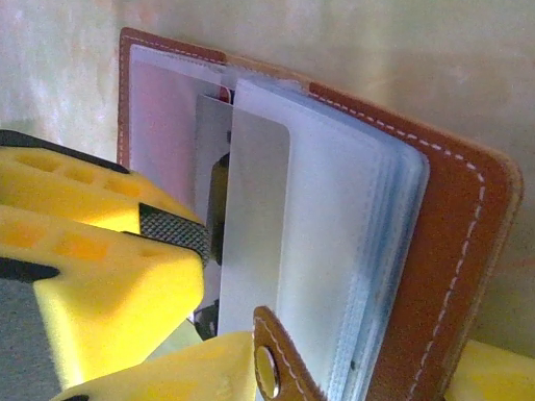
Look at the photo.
How far is the card holder at pixel (448, 252) from where the fingertips are?
A: 6.6 cm B: 1.7 cm C: 4.3 cm D: 2.7 cm
Answer: C
